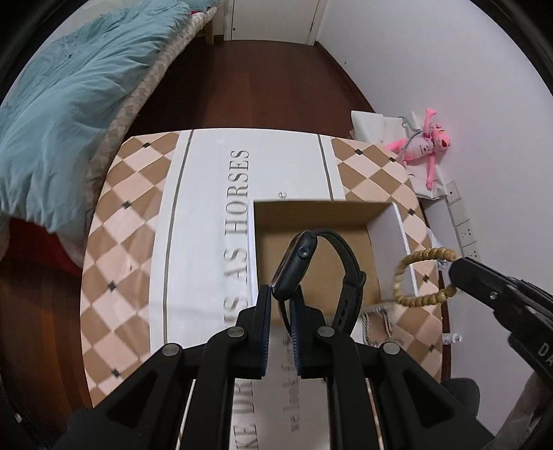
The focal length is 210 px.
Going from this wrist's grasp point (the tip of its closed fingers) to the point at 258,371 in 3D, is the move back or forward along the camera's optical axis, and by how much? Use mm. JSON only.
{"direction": "back", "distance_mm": 65}

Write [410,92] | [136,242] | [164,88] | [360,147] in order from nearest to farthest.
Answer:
[136,242]
[360,147]
[410,92]
[164,88]

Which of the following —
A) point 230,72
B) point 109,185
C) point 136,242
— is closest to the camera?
point 136,242

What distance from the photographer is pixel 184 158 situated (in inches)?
11.70

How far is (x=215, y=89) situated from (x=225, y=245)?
123.4 centimetres

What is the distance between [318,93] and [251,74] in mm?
490

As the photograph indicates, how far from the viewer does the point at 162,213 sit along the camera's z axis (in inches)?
10.26

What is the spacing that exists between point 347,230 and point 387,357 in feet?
0.80

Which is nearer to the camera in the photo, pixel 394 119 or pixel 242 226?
pixel 242 226

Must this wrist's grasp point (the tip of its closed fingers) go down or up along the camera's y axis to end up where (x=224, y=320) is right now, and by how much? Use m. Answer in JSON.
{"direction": "down", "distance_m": 0.064}

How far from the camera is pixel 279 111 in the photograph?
1.02 m

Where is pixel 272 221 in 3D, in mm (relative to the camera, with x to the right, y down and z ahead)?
(-7, -17, 252)

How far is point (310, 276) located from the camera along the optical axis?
0.854 ft

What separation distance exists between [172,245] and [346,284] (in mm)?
220

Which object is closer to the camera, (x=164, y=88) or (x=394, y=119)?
(x=394, y=119)

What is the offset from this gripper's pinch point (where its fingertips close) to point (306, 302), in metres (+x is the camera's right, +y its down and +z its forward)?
(0.035, 0.047, 0.118)

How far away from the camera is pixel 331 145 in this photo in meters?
0.35

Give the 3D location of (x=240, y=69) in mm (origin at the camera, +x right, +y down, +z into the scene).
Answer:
(-267, -1190, 1169)

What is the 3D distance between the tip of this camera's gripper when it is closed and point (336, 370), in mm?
76

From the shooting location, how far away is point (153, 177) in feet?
0.91

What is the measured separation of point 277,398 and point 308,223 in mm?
227

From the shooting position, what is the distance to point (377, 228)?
271 millimetres

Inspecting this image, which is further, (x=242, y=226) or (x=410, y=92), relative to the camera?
(x=410, y=92)

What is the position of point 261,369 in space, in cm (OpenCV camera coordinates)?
(-0.6, 4.9, 6.6)

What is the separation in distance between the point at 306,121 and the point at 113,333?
1.18m

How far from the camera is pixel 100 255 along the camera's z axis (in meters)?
0.22

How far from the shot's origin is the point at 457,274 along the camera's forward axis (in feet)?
0.33
